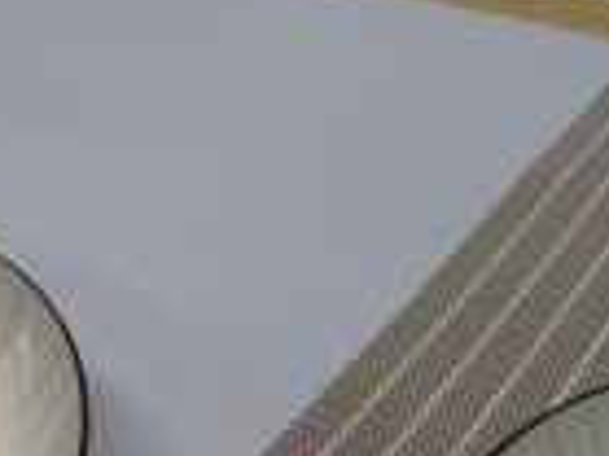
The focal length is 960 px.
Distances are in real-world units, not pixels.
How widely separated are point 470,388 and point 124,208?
133 millimetres

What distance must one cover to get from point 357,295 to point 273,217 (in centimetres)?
4.9

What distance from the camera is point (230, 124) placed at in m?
0.381

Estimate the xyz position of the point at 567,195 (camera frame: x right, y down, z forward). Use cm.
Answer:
(8.5, -1.0, 34.7)

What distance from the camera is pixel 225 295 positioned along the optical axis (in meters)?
0.296

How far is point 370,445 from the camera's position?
9.84 inches

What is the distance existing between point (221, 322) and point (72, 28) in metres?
0.225

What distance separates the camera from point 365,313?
0.293 metres

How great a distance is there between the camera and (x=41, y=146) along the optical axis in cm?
36.5

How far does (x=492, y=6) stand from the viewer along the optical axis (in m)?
0.510

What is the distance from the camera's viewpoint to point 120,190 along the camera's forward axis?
1.122 feet

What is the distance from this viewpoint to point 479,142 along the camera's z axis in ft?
1.227

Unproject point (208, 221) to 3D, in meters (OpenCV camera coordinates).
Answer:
(-0.034, -0.002, 0.329)

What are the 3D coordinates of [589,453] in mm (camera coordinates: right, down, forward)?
(64, 53, 236)

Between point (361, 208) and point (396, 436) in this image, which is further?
point (361, 208)

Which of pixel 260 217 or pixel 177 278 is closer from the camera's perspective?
pixel 177 278

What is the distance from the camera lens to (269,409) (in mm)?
258

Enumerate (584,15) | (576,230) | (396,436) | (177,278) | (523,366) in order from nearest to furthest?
1. (396,436)
2. (523,366)
3. (177,278)
4. (576,230)
5. (584,15)

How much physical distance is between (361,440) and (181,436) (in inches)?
1.81

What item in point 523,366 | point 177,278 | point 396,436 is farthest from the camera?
point 177,278

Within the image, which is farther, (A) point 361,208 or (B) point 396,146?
(B) point 396,146

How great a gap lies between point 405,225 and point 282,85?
10.7cm
